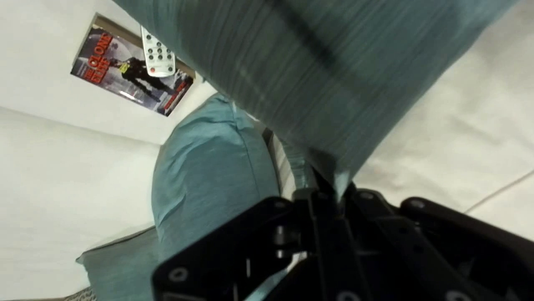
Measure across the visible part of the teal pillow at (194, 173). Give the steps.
Real size ~ 27.5 cm
Endpoints: (151, 198), (261, 136)
Size in pixels = sqrt((261 - 151)**2 + (198 - 136)**2) = 126 px
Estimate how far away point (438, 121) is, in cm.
38.9
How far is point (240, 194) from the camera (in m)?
0.563
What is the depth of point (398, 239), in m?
0.093
